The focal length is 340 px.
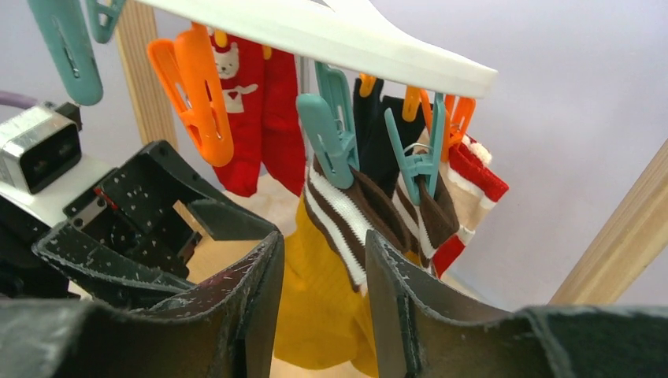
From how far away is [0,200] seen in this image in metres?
0.224

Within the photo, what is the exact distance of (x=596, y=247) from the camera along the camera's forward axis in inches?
8.01

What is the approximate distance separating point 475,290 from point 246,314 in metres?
0.623

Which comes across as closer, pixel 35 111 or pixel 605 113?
pixel 35 111

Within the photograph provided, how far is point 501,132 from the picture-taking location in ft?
1.627

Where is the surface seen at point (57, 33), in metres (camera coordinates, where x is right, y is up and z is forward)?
(-0.131, 0.075, 0.160)

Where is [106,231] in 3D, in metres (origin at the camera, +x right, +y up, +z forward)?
(-0.165, -0.029, 0.244)

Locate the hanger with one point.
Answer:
(354, 38)

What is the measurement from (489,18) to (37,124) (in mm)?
504

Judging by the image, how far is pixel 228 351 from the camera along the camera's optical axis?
0.063 metres

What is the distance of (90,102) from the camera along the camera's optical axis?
0.177 metres

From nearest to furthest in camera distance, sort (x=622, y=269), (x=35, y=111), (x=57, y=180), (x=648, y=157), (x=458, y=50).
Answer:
(x=622, y=269) < (x=35, y=111) < (x=57, y=180) < (x=648, y=157) < (x=458, y=50)

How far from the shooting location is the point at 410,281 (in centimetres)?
9.1

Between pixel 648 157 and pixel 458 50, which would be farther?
pixel 458 50

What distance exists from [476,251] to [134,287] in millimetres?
537

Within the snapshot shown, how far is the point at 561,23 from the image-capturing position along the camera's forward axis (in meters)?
0.398

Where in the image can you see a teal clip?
(334, 129)

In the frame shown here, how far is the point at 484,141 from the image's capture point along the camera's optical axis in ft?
1.709

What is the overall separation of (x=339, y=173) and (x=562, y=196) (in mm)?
419
